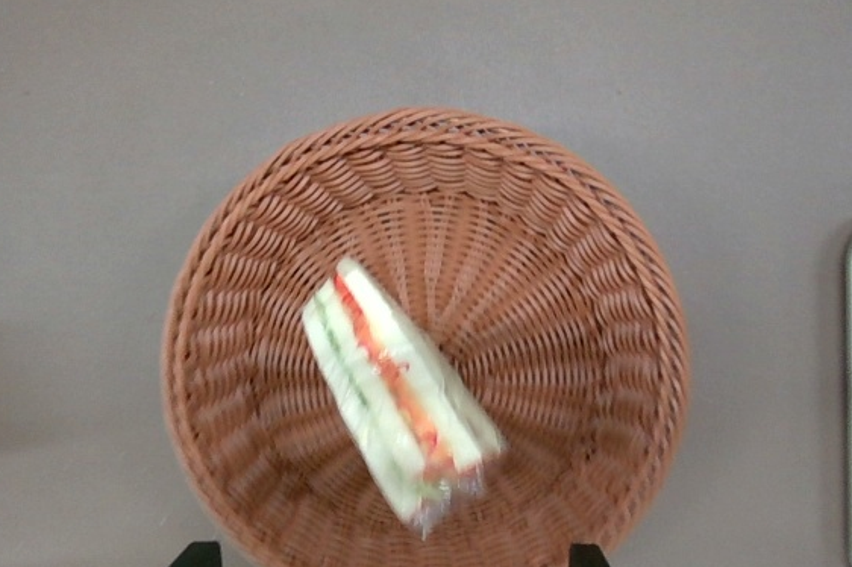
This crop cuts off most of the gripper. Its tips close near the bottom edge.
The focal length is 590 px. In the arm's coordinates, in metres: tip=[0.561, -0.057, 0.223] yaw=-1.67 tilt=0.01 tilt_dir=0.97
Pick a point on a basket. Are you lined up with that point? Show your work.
Basket: at (532, 273)
Where the gripper would land: (417, 447)
Error right in the picture ~ 0.065 m
Error up in the picture ~ 0.074 m
Picture right, in the arm's axes = (cos(yaw), sin(yaw)) = (cos(-1.67), sin(-1.67)) = (-0.099, -0.995)
Picture up, in the arm's axes = (-sin(yaw), cos(yaw)) = (0.995, -0.099)
Move = error right * picture right + error up * picture up = 0.065 * (-0.099, -0.995) + 0.074 * (0.995, -0.099) = (0.067, -0.072) m
Target = tip + move = (0.561, -0.057) + (0.067, -0.072) = (0.628, -0.129) m
Length of the move = sqrt(0.067**2 + (-0.072)**2) = 0.098 m
Lined up (within 0.02 m)? 0.098 >= 0.02, so no
